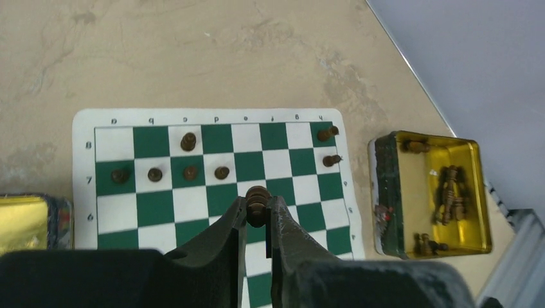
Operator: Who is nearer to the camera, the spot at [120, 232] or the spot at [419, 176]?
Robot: spot at [120, 232]
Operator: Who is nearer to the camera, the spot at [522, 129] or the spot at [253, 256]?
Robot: spot at [253, 256]
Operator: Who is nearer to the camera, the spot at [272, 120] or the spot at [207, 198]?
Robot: spot at [207, 198]
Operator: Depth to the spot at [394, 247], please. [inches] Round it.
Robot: 14
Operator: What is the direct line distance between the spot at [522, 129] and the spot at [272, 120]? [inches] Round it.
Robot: 17
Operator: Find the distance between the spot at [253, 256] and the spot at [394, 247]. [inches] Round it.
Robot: 7
